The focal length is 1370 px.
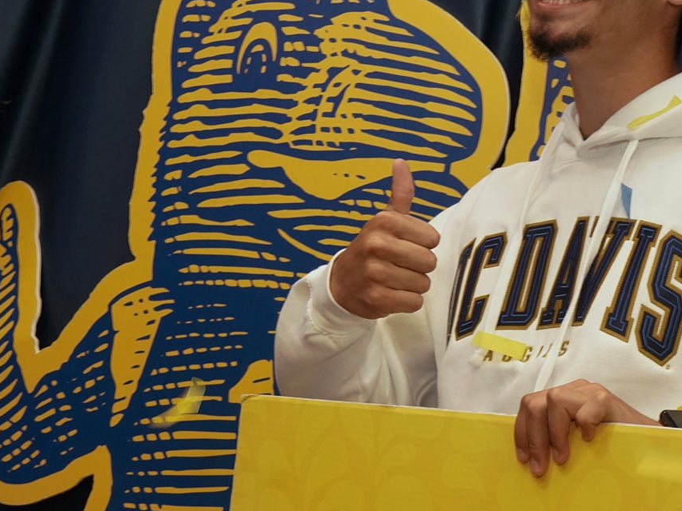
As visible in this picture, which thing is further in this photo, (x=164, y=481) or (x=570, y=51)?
(x=164, y=481)

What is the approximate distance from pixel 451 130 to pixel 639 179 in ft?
1.49

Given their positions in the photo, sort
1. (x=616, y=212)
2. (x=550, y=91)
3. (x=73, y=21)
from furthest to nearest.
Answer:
(x=73, y=21) > (x=550, y=91) > (x=616, y=212)

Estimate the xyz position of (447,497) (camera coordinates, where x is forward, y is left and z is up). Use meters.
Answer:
(1.17, -0.09, -0.21)

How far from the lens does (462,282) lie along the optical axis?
5.06ft

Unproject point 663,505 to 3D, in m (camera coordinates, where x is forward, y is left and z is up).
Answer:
(1.05, -0.25, -0.19)

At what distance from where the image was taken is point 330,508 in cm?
125

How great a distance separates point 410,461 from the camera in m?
1.20

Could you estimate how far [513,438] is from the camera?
44.9 inches

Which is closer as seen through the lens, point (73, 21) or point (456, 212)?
point (456, 212)

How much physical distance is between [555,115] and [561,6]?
0.89 ft

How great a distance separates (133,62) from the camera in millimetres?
2085

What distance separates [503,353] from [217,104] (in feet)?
2.58

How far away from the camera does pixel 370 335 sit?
1500 millimetres

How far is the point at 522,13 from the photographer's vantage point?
73.2 inches

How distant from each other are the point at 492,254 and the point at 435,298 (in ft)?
0.33

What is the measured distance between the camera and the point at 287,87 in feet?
6.46

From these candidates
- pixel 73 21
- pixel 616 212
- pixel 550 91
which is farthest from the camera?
pixel 73 21

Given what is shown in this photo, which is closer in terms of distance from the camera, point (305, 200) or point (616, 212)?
point (616, 212)

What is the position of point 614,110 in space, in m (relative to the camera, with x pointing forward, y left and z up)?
(1.57, -0.32, 0.17)

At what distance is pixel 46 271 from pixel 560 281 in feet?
2.99

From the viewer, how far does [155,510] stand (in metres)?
1.89

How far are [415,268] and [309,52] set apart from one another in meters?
0.70
